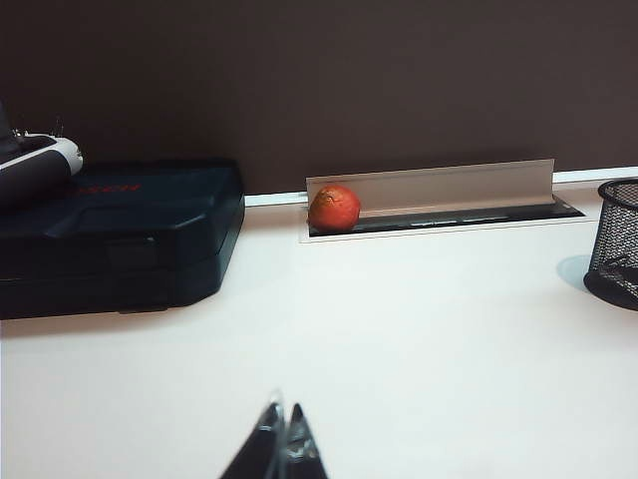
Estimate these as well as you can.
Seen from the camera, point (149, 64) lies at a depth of 615 millimeters.
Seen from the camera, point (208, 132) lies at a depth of 663 millimeters.
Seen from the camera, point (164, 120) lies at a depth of 651 millimeters.
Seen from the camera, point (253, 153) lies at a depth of 680 millimeters.
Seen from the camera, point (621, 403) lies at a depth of 316 millimeters.
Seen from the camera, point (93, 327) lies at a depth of 443 millimeters.
